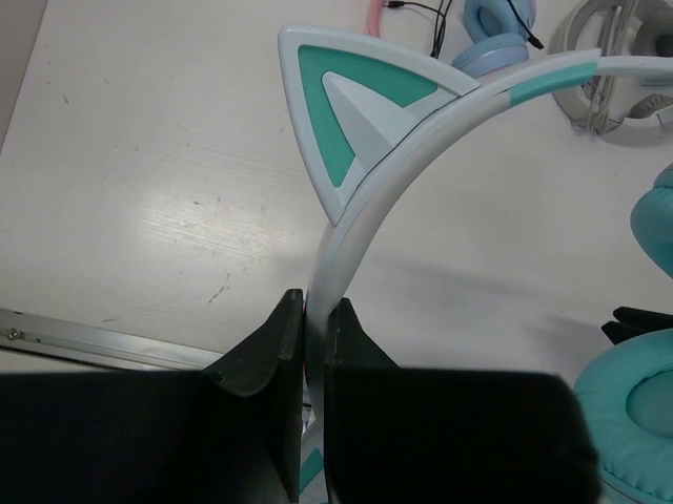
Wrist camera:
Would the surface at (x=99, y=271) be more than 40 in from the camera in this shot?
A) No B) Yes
A)
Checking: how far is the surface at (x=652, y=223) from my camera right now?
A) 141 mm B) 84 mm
A)
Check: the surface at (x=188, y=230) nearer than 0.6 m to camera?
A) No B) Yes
B)
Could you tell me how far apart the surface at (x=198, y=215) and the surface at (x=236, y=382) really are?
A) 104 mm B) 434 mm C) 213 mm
B)
